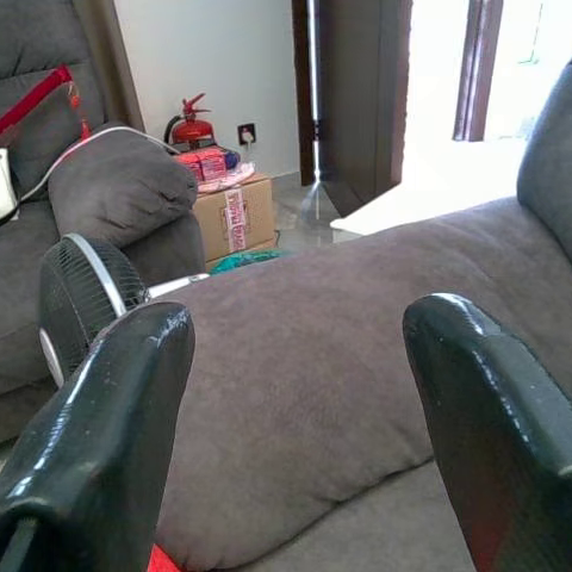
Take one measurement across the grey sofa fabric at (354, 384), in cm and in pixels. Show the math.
Real size ~ 24.6 cm
Endpoints: (289, 258), (399, 471)
Apparent size = sqrt((399 - 289)**2 + (471 - 258)**2) = 240 px
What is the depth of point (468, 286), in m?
0.53
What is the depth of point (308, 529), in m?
0.42
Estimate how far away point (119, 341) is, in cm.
7.8
